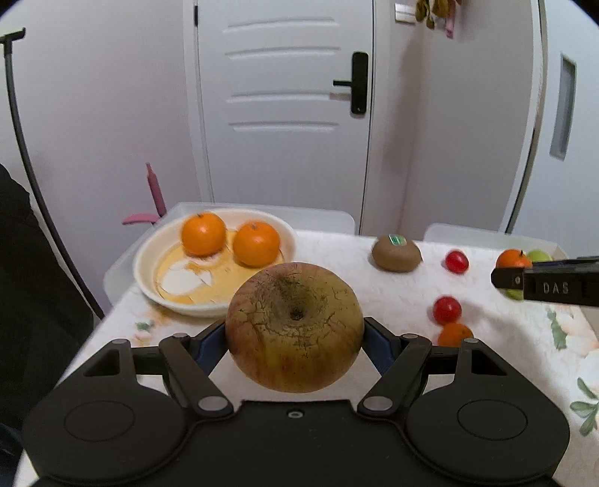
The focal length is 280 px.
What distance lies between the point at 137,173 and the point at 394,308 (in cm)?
94.4

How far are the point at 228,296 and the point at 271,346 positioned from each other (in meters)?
0.18

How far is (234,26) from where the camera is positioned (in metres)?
0.84

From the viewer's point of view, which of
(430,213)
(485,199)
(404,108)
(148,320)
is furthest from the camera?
(404,108)

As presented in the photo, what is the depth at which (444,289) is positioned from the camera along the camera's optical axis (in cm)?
30.0

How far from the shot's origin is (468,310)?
27.0 cm

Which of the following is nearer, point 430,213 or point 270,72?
point 430,213

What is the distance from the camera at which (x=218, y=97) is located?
104.1 cm

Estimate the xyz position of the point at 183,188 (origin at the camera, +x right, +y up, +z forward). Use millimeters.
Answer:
(-514, 327, 1176)

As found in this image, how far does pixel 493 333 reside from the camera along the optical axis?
0.785 ft

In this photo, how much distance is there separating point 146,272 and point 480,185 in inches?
24.21

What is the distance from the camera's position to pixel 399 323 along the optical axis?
0.859 ft

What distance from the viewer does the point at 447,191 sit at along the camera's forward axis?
2.199 ft

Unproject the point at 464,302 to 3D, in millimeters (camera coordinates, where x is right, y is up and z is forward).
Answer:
(195, -49, 281)

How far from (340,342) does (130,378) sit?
0.08m

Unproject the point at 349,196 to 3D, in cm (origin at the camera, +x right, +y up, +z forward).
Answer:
(24.3, 29.3, 123.3)

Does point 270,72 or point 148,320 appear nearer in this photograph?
point 148,320

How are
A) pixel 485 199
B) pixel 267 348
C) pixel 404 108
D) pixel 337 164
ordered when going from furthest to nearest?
pixel 337 164 → pixel 404 108 → pixel 485 199 → pixel 267 348

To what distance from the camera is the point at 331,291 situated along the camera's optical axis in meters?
0.13

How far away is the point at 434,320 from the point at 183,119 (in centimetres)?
123.0

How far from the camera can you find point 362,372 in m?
0.22

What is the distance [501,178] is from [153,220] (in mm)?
694

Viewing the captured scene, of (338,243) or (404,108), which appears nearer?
(338,243)
